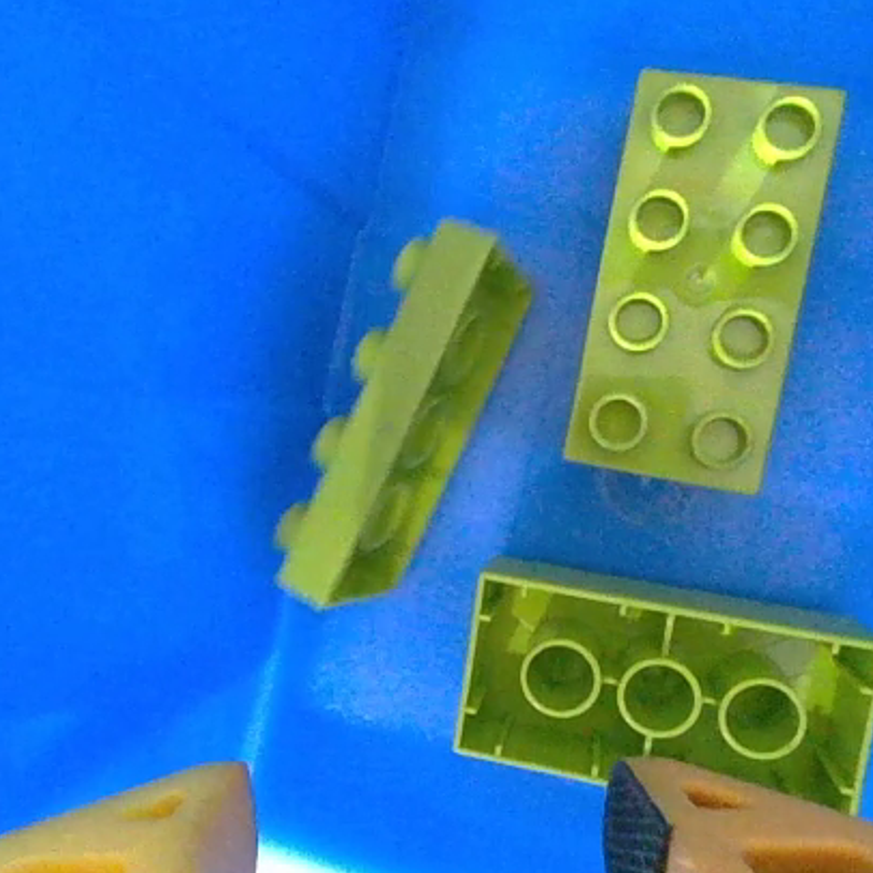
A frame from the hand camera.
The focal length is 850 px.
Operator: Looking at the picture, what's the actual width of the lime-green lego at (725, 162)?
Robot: Around 0.032 m, I'd say.
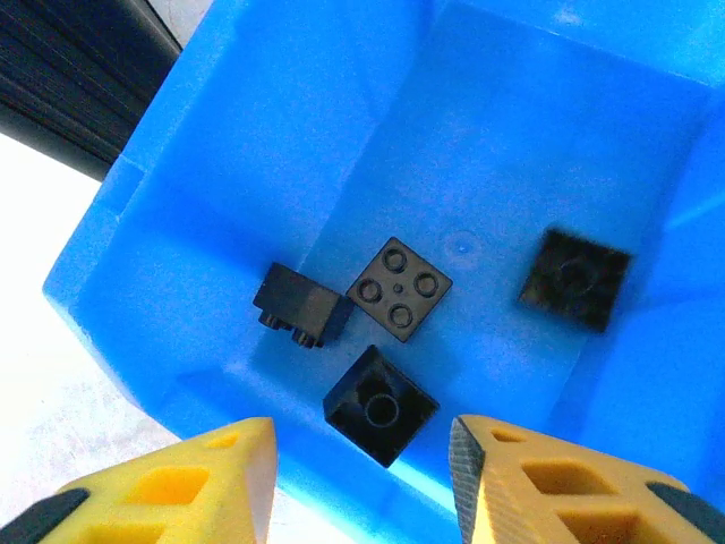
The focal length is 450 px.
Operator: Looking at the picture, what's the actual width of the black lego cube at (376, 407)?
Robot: Around 0.030 m, I'd say.
